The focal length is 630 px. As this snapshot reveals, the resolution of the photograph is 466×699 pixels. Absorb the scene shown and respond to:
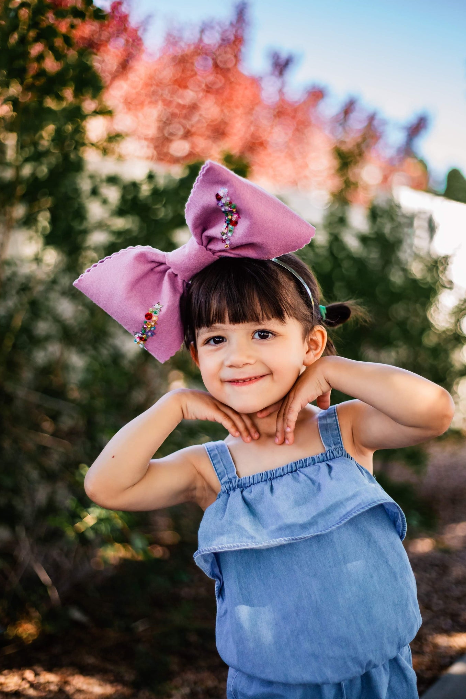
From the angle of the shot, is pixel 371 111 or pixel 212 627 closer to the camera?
pixel 212 627

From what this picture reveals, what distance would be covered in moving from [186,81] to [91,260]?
11.1ft

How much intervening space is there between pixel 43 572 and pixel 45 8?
2245mm

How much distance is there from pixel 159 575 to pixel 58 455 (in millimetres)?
730

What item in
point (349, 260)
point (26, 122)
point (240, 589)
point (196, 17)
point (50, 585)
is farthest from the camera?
point (196, 17)

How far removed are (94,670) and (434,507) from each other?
124 inches

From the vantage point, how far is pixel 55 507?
2.84 metres

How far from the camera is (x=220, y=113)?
238 inches

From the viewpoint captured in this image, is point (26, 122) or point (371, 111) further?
point (371, 111)

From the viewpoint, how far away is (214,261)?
1.59m

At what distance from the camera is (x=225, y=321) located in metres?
1.51

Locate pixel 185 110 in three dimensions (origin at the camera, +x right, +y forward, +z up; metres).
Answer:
(-0.44, 5.81, 2.22)

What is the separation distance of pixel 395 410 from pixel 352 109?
13.2ft

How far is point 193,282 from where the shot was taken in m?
1.62

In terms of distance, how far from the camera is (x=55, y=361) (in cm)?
309

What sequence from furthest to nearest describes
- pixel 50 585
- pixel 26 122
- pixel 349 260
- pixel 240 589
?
pixel 349 260 > pixel 50 585 > pixel 26 122 > pixel 240 589

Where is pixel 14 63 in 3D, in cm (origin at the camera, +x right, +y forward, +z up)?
(-71, 203, 93)

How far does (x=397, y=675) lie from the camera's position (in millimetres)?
1516

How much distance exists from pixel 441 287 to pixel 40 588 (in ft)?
9.79

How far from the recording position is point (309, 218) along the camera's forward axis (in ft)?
18.2

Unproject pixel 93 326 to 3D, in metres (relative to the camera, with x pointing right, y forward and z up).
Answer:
(-0.68, 3.07, 0.11)

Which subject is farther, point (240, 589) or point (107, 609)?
point (107, 609)

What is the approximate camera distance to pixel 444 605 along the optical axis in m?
3.39
